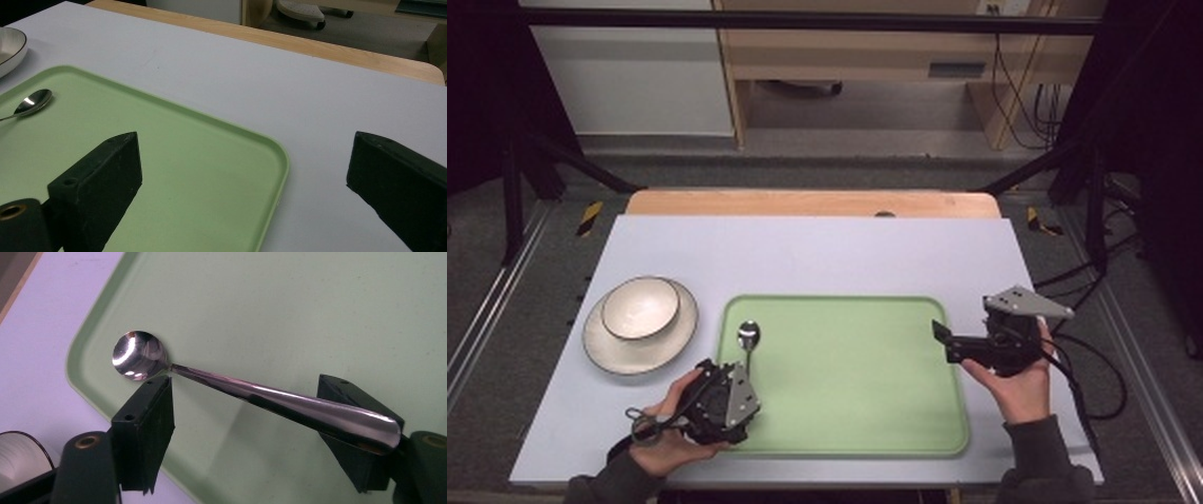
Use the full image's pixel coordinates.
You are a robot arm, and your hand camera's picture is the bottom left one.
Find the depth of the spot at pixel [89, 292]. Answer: Around 24.5 cm.
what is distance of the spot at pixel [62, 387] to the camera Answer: The spot at pixel [62, 387] sits about 21.9 cm away.
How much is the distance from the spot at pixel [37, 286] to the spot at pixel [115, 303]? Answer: Around 17.0 cm.
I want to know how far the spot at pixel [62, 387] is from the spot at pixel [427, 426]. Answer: approx 25.8 cm
